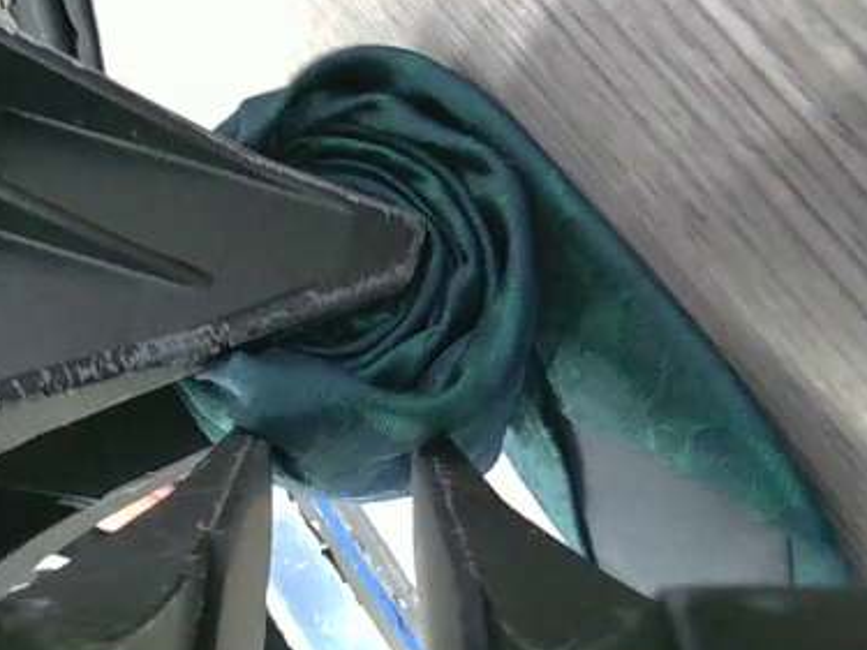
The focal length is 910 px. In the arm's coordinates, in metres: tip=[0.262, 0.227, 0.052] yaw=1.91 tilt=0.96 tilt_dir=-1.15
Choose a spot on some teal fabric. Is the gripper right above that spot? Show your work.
Teal fabric: pixel (530, 329)
Spot straight below the gripper: (344, 450)
Gap right in the picture ≈ 0.007 m
Gap up in the picture ≈ 0.019 m
Picture right, in the arm's axes = (cos(yaw), sin(yaw)) = (cos(1.91), sin(1.91)) = (-0.333, 0.943)
Picture up, in the arm's axes = (-sin(yaw), cos(yaw)) = (-0.943, -0.333)
Move = gap right × picture right + gap up × picture up = 0.007 × (-0.333, 0.943) + 0.019 × (-0.943, -0.333) = (-0.020, 0.000) m
Target = tip + move = (0.262, 0.227) + (-0.020, 0.000) = (0.242, 0.227) m
Distance to move = √((-0.020)² + 0.000²) = 0.02000 m
Lined up (within 0.02 m)? 0.02000 ≥ 0.02, so no
